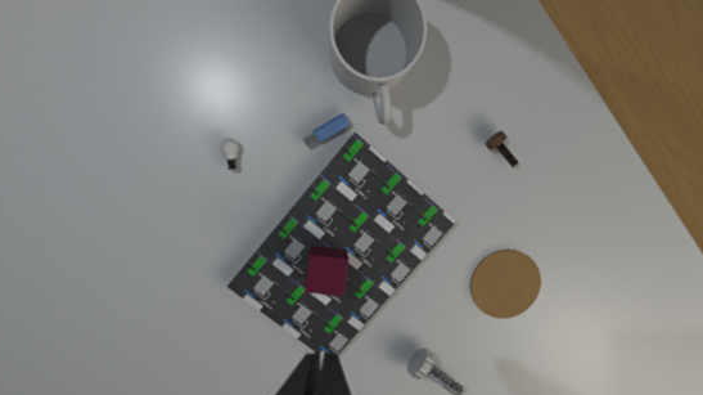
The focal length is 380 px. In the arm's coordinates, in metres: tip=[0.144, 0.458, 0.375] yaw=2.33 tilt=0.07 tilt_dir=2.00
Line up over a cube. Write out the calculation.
Cube: at (327, 270)
Going straight down, the gripper lands at: (325, 221)
Error right in the image ≈ 0.003 m
Error up in the image ≈ -0.048 m
Image right, in the arm's axes = (cos(yaw), sin(yaw)) = (cos(2.33), sin(2.33)) = (-0.688, 0.725)
Image up, in the arm's axes = (-sin(yaw), cos(yaw)) = (-0.725, -0.688)
Move = error right · image right + error up · image up = 0.003 · (-0.688, 0.725) + (-0.048) · (-0.725, -0.688) = (0.033, 0.035) m
New position = tip + move = (0.144, 0.458) + (0.033, 0.035) = (0.177, 0.493) m
Length of the move = √(0.033² + 0.035²) = 0.048 m
Lined up before the move (within 0.02 m)? 0.048 ≥ 0.02, so no
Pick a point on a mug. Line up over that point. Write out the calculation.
Mug: at (375, 45)
Going straight down, the gripper lands at: (325, 221)
Error right in the image ≈ 0.055 m
Error up in the image ≈ 0.195 m
Image right, in the arm's axes = (cos(yaw), sin(yaw)) = (cos(2.33), sin(2.33)) = (-0.688, 0.725)
Image up, in the arm's axes = (-sin(yaw), cos(yaw)) = (-0.725, -0.688)
Move = error right · image right + error up · image up = 0.055 · (-0.688, 0.725) + 0.195 · (-0.725, -0.688) = (-0.179, -0.094) m
New position = tip + move = (0.144, 0.458) + (-0.179, -0.094) = (-0.035, 0.364) m
Length of the move = √((-0.179)² + (-0.094)²) = 0.202 m
Lined up before the move (within 0.02 m)? 0.202 ≥ 0.02, so no
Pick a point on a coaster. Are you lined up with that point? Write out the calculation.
Coaster: at (505, 283)
Going straight down, the gripper lands at: (325, 221)
Error right in the image ≈ 0.230 m
Error up in the image ≈ -0.082 m
Image right, in the arm's axes = (cos(yaw), sin(yaw)) = (cos(2.33), sin(2.33)) = (-0.688, 0.725)
Image up, in the arm's axes = (-sin(yaw), cos(yaw)) = (-0.725, -0.688)
Move = error right · image right + error up · image up = 0.230 · (-0.688, 0.725) + (-0.082) · (-0.725, -0.688) = (-0.099, 0.223) m
New position = tip + move = (0.144, 0.458) + (-0.099, 0.223) = (0.045, 0.681) m
Length of the move = √((-0.099)² + 0.223²) = 0.244 m
Lined up (within 0.02 m)? 0.244 ≥ 0.02, so no
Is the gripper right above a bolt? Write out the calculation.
Bolt: at (424, 367)
Going straight down, the gripper lands at: (325, 221)
Error right in the image ≈ 0.121 m
Error up in the image ≈ -0.176 m
Image right, in the arm's axes = (cos(yaw), sin(yaw)) = (cos(2.33), sin(2.33)) = (-0.688, 0.725)
Image up, in the arm's axes = (-sin(yaw), cos(yaw)) = (-0.725, -0.688)
Move = error right · image right + error up · image up = 0.121 · (-0.688, 0.725) + (-0.176) · (-0.725, -0.688) = (0.044, 0.209) m
New position = tip + move = (0.144, 0.458) + (0.044, 0.209) = (0.188, 0.667) m
Length of the move = √(0.044² + 0.209²) = 0.214 m
Lined up (within 0.02 m)? 0.214 ≥ 0.02, so no
